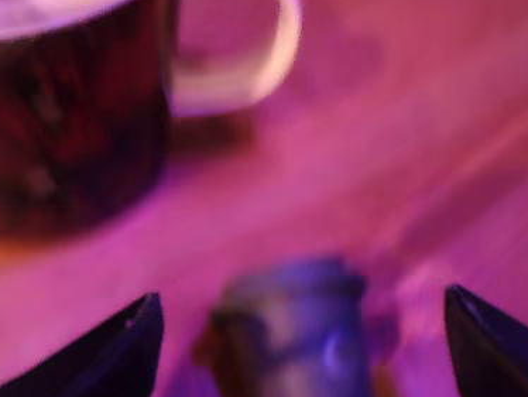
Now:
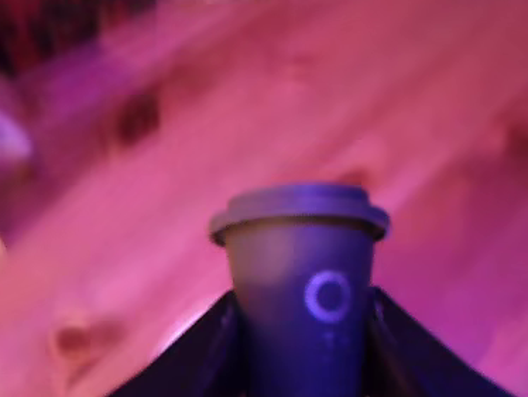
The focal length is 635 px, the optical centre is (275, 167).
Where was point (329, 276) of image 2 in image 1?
moved
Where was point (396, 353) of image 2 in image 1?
on the gripper
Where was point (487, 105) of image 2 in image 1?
out of view
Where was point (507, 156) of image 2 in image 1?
out of view
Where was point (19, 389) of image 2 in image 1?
out of view
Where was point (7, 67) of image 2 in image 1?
out of view
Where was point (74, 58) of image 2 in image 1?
out of view
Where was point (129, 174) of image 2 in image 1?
out of view
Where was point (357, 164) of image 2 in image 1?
out of view
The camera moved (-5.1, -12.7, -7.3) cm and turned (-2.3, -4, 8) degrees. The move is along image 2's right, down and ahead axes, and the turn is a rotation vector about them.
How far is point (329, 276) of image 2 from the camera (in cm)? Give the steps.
Same point in image 1: it moved, so can't triangulate
Estimated depth: about 10.4 cm
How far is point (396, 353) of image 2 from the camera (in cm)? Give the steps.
Same point in image 1: it moves with the camera, so can't triangulate
Estimated depth: about 9.6 cm
